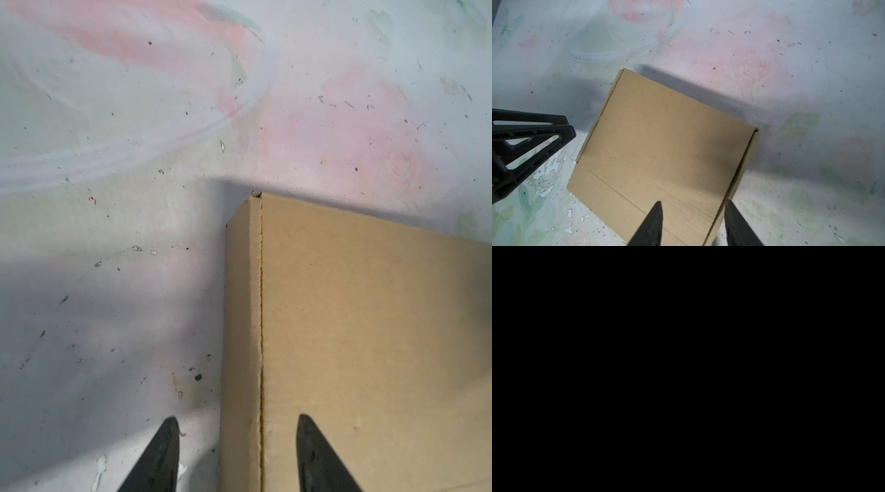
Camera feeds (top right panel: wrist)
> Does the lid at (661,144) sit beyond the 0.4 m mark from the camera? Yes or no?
no
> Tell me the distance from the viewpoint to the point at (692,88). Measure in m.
The depth is 0.218 m.
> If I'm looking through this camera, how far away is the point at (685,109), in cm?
16.8 cm.
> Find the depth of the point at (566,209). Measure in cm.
I'd say 23.8 cm.
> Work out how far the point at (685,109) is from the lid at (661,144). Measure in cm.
It's about 4.9 cm.
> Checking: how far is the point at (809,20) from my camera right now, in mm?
It's roughly 194 mm from the lens.
